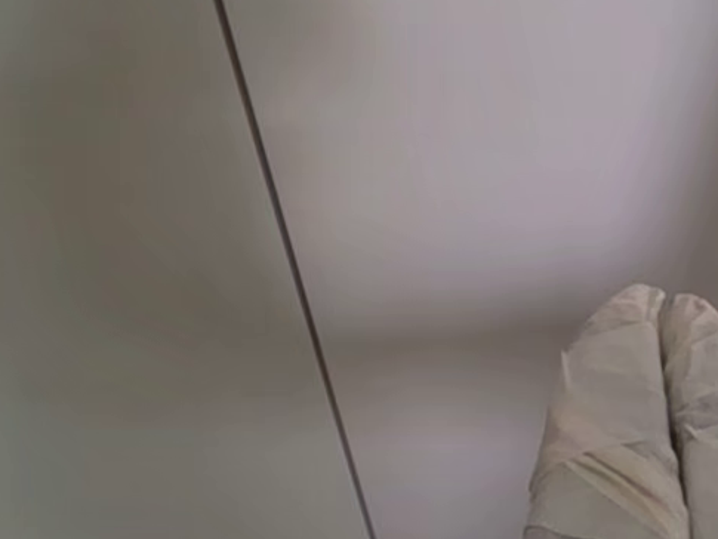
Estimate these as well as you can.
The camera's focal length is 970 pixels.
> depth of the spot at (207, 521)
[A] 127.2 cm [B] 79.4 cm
B
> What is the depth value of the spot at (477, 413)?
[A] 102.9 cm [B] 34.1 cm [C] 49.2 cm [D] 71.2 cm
D
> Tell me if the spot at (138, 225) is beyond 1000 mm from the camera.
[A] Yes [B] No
B
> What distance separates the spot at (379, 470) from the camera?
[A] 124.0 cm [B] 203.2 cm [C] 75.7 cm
C
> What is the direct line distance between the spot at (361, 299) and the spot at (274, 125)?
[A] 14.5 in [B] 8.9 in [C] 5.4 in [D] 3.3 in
C
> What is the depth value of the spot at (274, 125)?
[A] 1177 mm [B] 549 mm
B
